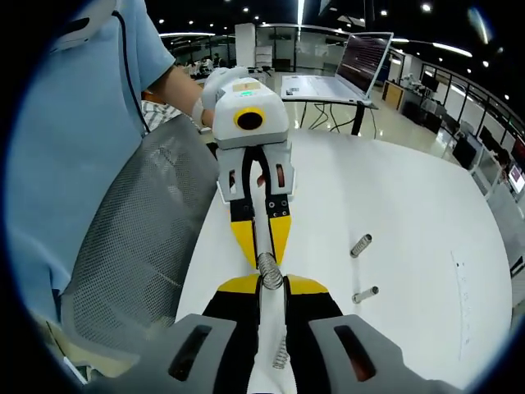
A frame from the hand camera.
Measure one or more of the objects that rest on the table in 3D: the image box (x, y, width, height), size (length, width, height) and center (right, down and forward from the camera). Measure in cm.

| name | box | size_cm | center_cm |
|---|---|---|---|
| metal bolt | [352, 286, 27, 18] | [1.6, 1.0, 5.7] | [13.5, 13.5, 17.9] |

